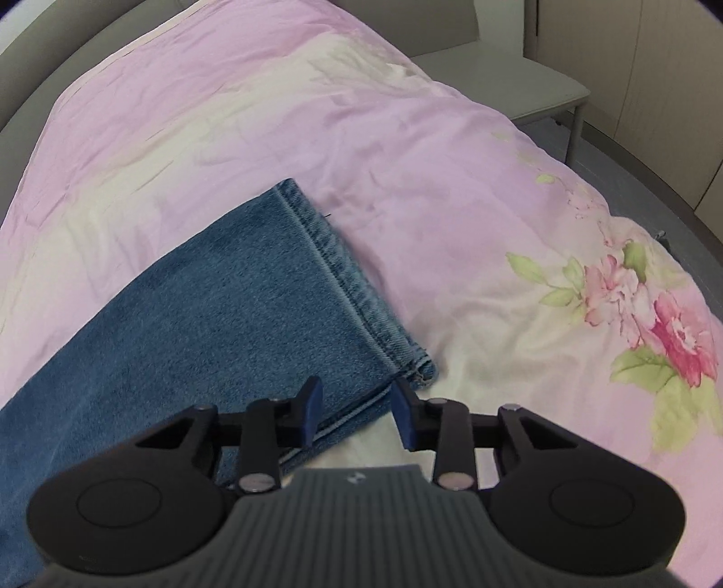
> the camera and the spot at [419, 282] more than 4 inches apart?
yep
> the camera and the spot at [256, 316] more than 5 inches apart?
yep
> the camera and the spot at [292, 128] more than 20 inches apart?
nope
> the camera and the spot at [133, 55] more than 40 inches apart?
nope
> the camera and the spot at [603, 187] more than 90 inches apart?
nope
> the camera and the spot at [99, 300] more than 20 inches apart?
nope
